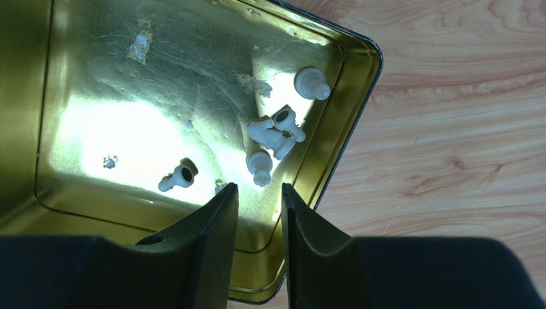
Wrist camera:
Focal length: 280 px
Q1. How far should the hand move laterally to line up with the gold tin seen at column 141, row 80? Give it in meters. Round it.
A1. 0.07 left

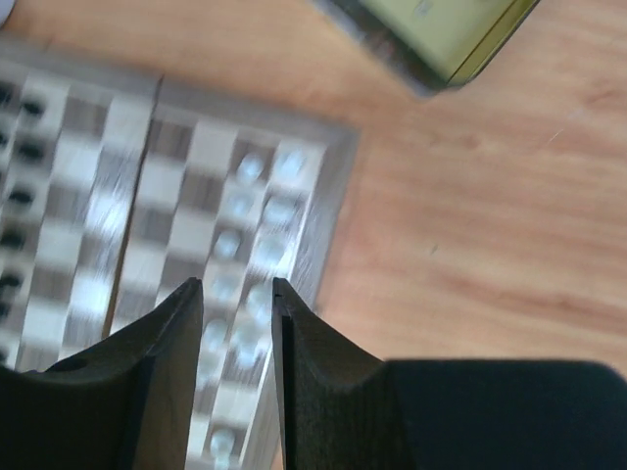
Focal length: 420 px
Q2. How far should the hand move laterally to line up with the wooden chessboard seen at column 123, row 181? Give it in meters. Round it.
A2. 0.09 left

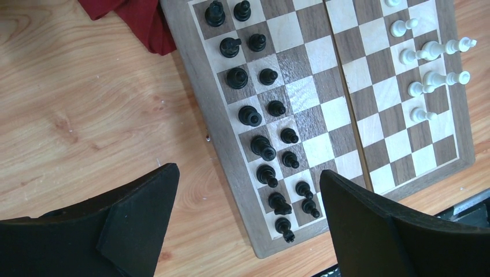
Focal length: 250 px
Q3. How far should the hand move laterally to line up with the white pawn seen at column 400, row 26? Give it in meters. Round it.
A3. 0.15 right

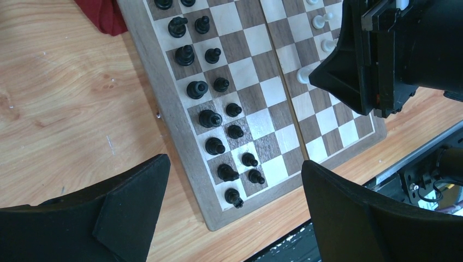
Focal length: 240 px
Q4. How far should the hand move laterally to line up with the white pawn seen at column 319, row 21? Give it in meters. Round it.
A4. 0.10 right

